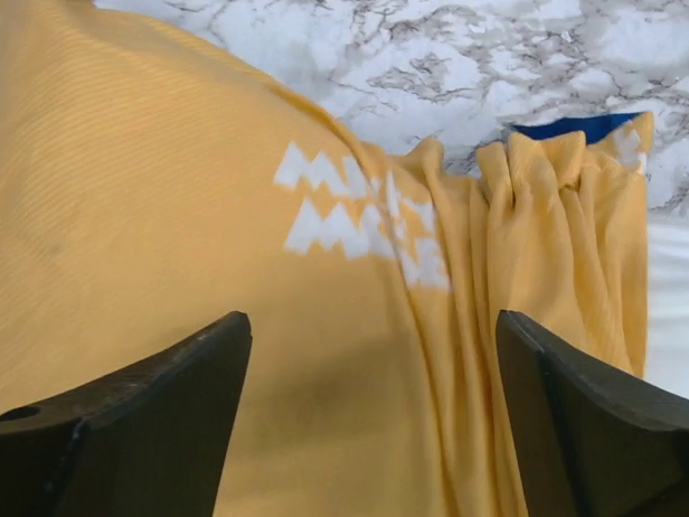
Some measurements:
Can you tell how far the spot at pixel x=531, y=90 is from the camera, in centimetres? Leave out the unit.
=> 41.6
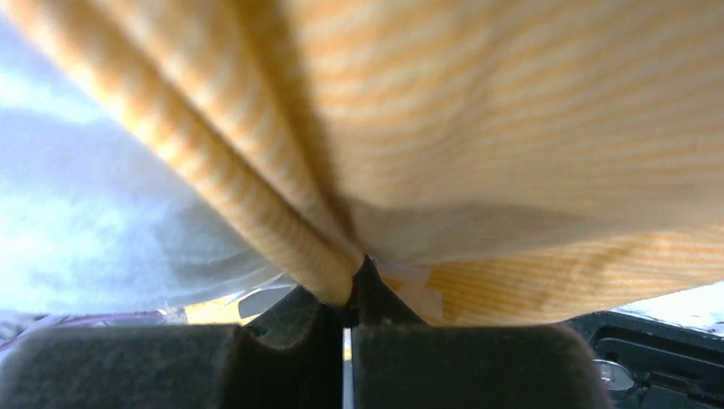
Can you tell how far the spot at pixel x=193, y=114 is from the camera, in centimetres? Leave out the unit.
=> 6.8
